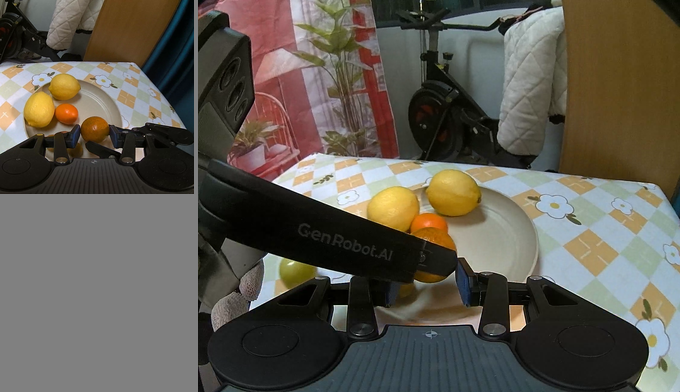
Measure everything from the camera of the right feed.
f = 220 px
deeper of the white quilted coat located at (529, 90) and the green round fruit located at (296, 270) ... The white quilted coat
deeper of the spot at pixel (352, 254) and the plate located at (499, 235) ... The plate located at (499, 235)
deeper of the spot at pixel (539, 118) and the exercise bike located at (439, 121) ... The exercise bike located at (439, 121)
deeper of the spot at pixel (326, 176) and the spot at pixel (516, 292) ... The spot at pixel (326, 176)
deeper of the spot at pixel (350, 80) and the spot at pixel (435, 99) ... The spot at pixel (435, 99)
